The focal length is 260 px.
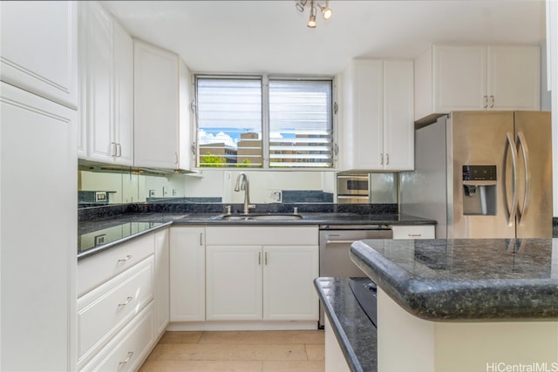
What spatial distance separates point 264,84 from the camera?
2023 mm

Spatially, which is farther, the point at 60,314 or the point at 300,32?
the point at 300,32

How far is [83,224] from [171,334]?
874 millimetres

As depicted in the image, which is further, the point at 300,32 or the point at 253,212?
the point at 253,212

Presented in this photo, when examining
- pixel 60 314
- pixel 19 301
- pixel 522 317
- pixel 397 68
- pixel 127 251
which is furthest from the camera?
pixel 397 68

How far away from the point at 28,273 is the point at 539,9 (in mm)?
2370

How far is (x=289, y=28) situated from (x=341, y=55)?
0.49 metres

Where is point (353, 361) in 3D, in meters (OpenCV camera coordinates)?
(0.12, 0.29, 0.43)

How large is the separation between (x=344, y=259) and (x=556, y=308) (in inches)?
58.8

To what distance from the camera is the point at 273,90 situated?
6.73 ft

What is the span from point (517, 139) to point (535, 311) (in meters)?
1.79

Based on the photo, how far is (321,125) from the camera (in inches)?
82.7

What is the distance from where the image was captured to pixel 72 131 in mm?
717

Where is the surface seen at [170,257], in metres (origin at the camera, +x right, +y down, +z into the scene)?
(-0.68, 0.45, 1.65)

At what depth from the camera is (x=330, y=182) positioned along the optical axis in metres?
2.15

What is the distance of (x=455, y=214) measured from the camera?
1553 millimetres

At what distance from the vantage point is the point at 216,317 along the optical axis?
1.66 meters

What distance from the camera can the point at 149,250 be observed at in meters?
1.40

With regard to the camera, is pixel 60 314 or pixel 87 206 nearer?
pixel 60 314

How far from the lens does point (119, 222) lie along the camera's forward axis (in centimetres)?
151

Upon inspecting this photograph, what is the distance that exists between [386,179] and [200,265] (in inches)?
62.4

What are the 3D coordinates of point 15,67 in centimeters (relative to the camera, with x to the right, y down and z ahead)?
(-56, -25, 55)

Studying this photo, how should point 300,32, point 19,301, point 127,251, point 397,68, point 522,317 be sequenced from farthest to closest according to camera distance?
point 397,68 > point 300,32 > point 127,251 > point 19,301 > point 522,317
